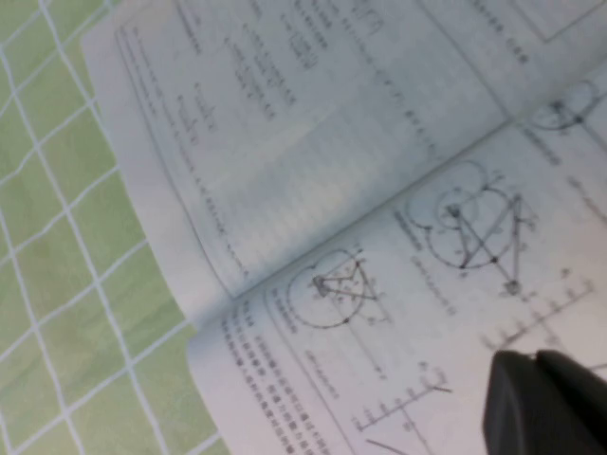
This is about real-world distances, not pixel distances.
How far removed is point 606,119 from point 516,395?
113 mm

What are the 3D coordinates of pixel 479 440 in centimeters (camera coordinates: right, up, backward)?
(5.5, -6.2, -18.0)

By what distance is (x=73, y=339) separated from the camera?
28.2 cm

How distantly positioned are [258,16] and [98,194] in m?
0.118

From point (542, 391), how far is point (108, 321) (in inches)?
8.65

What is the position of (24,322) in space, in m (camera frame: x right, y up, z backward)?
(-0.145, -0.043, -0.304)

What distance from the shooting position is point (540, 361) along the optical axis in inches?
4.33

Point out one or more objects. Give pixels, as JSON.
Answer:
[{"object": "page", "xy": [285, 124]}]

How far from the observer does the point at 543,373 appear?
0.339ft

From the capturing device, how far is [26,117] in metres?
0.334

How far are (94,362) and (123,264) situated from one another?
0.047 metres

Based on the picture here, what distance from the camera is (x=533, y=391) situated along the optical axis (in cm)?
9.7

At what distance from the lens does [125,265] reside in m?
0.275

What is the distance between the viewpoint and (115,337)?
10.56 inches

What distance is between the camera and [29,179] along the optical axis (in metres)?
0.319
